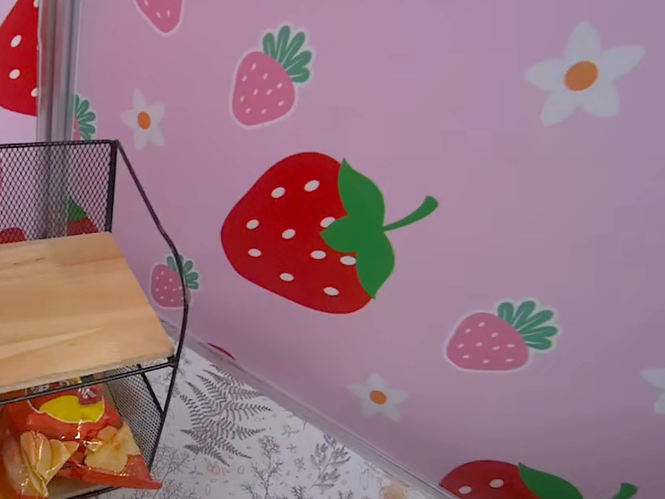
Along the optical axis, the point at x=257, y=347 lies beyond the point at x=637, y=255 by 16.2 centimeters.
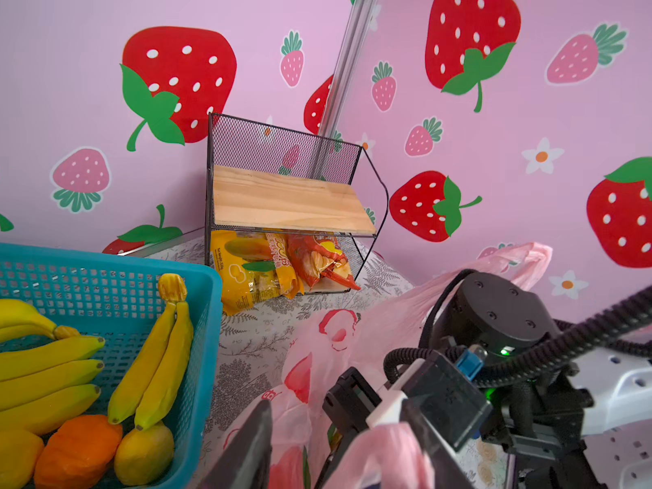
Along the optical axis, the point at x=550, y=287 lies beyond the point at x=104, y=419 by 27.6 centimeters.
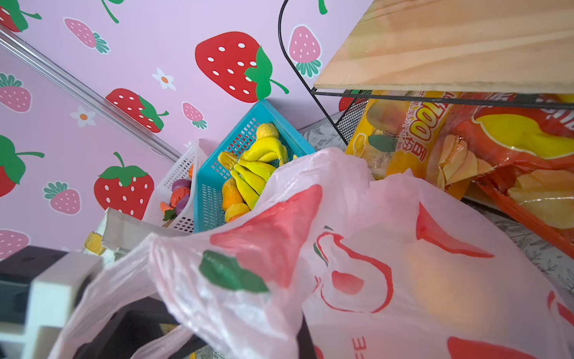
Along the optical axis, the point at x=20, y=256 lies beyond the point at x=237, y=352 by 6.1 centimeters.
